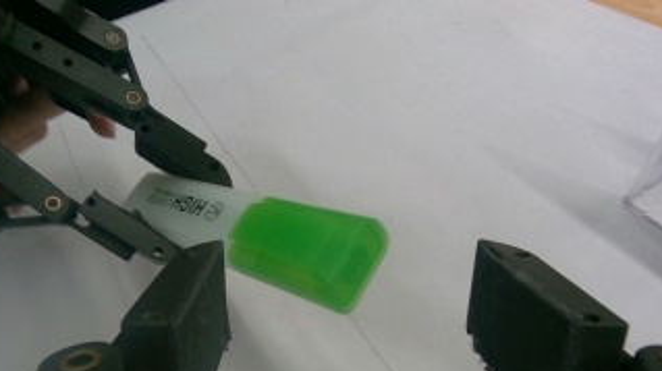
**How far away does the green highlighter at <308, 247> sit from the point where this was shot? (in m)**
0.116 metres

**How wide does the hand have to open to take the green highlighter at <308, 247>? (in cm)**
2.3 centimetres

